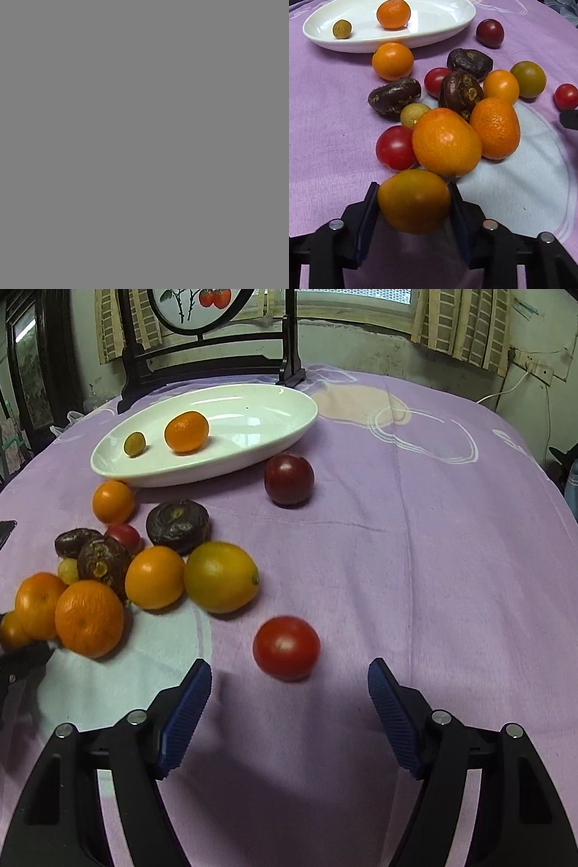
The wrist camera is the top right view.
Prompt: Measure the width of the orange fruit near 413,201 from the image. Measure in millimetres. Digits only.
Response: 38

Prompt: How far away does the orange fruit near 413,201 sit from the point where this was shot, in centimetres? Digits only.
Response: 9.2

